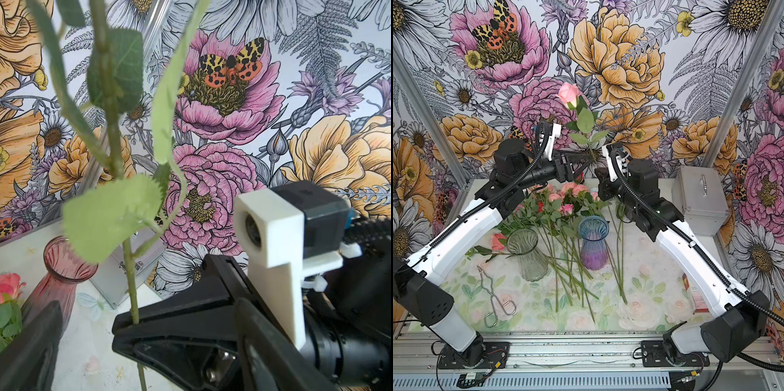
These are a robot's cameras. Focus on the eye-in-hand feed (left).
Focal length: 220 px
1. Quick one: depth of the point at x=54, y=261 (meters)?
0.34 metres
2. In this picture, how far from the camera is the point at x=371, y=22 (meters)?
0.53 metres
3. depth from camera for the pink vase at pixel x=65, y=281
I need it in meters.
0.33 metres
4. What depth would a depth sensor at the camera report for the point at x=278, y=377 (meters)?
0.08 metres
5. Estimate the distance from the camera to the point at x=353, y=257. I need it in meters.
0.17 metres
